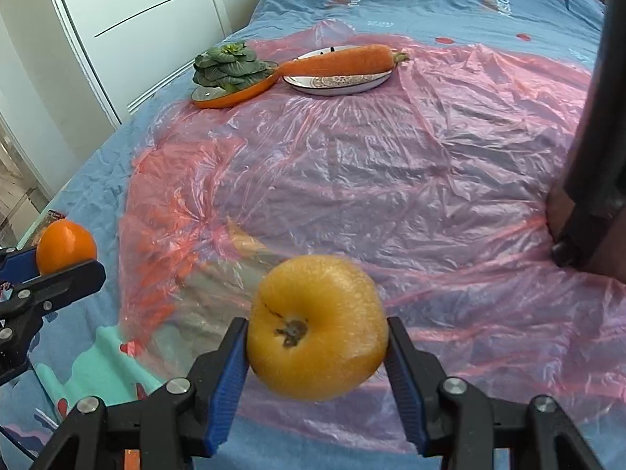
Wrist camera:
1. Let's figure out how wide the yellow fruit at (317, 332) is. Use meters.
Looks like 0.047 m.
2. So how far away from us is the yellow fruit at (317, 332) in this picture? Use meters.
That's 0.094 m.
